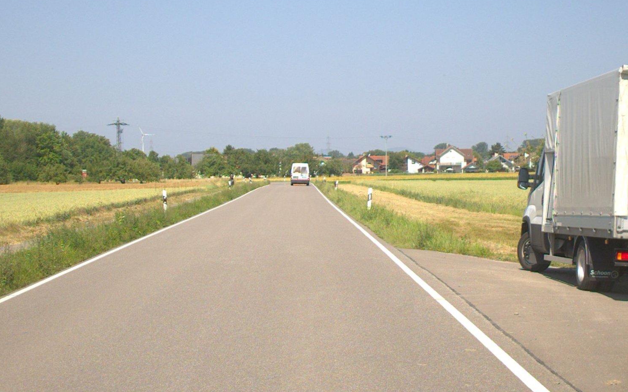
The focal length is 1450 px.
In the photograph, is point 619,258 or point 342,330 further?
point 619,258

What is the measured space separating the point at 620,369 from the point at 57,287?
33.8 feet

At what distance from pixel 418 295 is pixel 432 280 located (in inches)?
94.1

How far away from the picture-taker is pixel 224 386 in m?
10.1

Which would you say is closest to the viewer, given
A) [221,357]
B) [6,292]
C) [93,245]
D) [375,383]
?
[375,383]

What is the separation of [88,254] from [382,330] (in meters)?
13.5

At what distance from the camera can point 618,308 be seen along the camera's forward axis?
1717cm

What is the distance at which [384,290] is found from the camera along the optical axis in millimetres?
18103

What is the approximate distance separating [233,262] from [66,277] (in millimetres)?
3015

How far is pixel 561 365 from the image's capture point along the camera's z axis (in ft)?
37.4

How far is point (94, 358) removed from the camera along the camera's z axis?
1198 cm

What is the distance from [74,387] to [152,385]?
0.55 meters

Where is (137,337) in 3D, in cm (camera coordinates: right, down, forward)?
(-161, 128, 1330)

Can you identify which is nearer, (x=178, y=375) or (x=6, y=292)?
(x=178, y=375)

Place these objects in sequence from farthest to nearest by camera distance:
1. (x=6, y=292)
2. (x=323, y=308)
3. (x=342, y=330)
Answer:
(x=6, y=292), (x=323, y=308), (x=342, y=330)

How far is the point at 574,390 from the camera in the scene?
10141mm

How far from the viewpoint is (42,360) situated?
11883 millimetres

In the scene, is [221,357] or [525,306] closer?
[221,357]

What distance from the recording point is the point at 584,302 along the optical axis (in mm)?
17507

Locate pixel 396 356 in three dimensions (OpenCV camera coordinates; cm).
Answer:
(67, 130, 1181)

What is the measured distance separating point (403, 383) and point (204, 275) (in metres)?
10.5

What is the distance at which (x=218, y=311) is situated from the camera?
1551 cm

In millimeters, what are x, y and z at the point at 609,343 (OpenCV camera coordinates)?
(2667, 1319, 13158)
